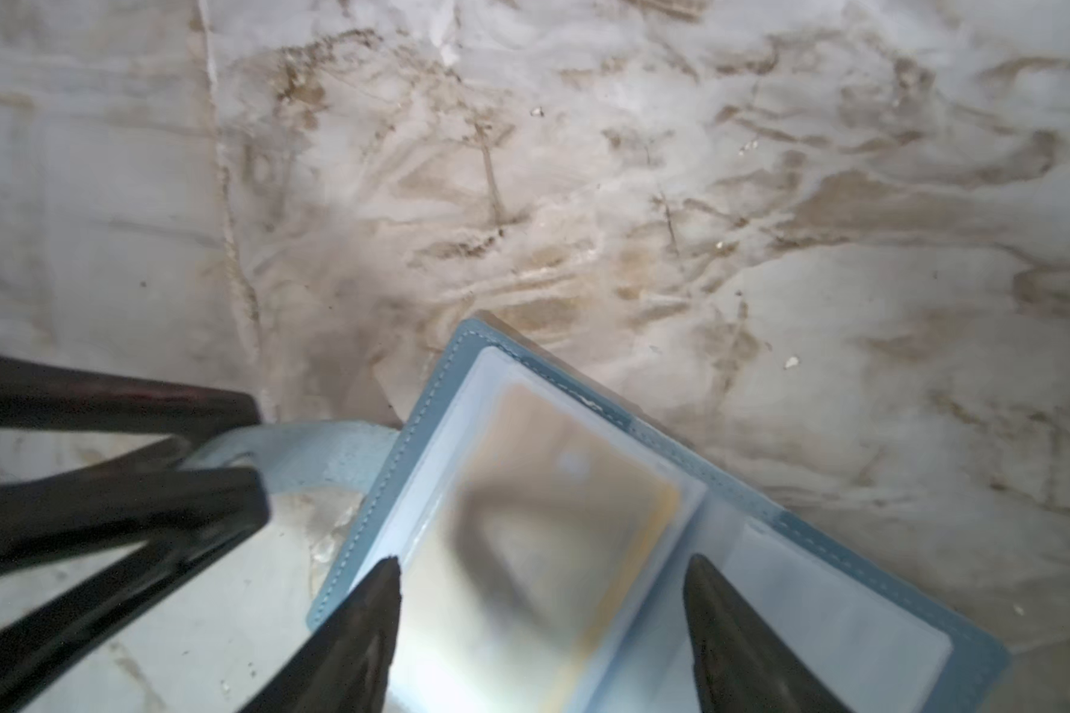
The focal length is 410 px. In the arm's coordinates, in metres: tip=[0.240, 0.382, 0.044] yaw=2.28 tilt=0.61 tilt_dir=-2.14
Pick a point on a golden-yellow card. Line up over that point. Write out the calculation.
Golden-yellow card: at (555, 522)
Going straight down, the gripper lands at: (550, 549)
Error right in the image ≈ 0.001 m
Error up in the image ≈ 0.007 m
Image right, in the arm's axes = (cos(yaw), sin(yaw)) = (cos(2.28), sin(2.28)) = (-0.651, 0.759)
Image up, in the arm's axes = (-sin(yaw), cos(yaw)) = (-0.759, -0.651)
Move = error right × image right + error up × image up = 0.001 × (-0.651, 0.759) + 0.007 × (-0.759, -0.651) = (-0.006, -0.004) m
Goal = tip + move = (0.240, 0.382) + (-0.006, -0.004) = (0.234, 0.378) m
Distance to move = √((-0.006)² + (-0.004)²) = 0.007 m
Lined up before moving (within 0.02 m)? 0.007 < 0.02, so yes
